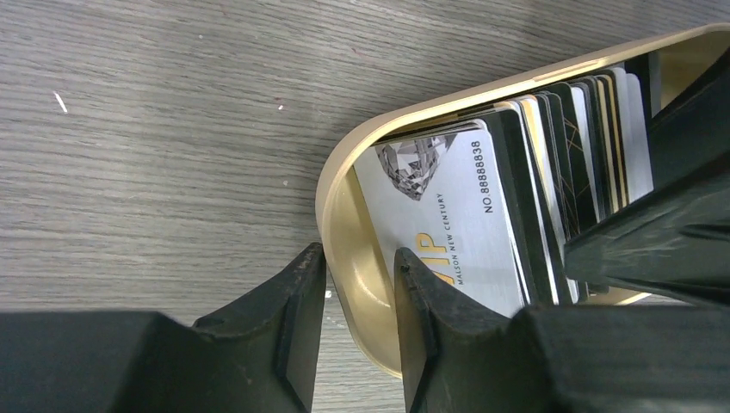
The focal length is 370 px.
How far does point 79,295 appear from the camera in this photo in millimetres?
147

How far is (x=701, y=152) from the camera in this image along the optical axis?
0.436ft

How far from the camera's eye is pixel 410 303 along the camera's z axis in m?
0.091

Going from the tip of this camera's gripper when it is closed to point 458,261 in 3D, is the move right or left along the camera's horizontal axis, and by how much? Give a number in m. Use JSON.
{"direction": "right", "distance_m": 0.036}

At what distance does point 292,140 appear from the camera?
15.1 centimetres

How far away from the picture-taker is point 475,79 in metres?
0.162

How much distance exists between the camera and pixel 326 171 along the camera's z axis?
0.437 feet

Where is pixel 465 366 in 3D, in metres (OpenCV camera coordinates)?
(0.014, 0.021, 0.051)

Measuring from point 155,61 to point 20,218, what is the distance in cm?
7.7

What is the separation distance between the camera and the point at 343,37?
145 millimetres

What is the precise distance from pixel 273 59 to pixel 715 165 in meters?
0.142

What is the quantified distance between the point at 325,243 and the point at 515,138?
2.81 inches

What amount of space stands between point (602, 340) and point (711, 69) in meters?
0.154

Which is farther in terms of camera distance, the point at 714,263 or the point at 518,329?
the point at 714,263

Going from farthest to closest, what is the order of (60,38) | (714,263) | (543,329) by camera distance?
(60,38) > (714,263) > (543,329)

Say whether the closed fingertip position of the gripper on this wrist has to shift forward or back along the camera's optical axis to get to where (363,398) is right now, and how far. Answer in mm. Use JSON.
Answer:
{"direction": "forward", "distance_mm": 41}

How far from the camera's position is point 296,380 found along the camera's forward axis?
0.082 meters

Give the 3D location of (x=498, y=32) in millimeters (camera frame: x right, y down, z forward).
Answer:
(58, -76, 159)

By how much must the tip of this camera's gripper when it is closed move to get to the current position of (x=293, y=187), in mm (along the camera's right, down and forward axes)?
(-27, -27, 6)

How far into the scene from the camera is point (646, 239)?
0.108m

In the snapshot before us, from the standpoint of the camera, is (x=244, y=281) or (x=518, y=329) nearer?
(x=518, y=329)

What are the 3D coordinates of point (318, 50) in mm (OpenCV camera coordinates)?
(-18, -62, 144)

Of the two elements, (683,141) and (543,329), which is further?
(683,141)

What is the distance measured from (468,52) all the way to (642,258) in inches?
4.03

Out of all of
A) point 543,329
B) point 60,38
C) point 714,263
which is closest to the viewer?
point 543,329

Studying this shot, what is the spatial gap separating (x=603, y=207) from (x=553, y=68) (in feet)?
0.182

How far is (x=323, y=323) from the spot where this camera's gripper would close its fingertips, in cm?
4.7
